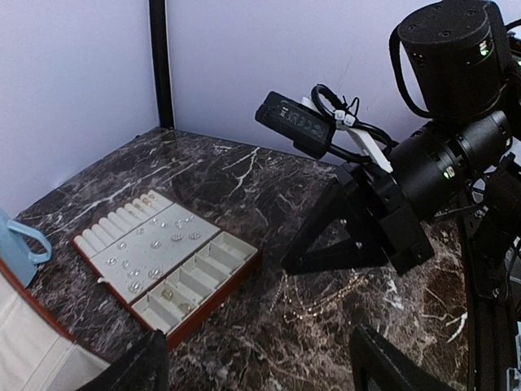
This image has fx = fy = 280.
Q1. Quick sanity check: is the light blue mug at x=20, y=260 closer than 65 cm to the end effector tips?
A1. Yes.

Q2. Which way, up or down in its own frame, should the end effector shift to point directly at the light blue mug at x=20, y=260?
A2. Down.

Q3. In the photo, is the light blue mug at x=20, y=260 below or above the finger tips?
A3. Above.

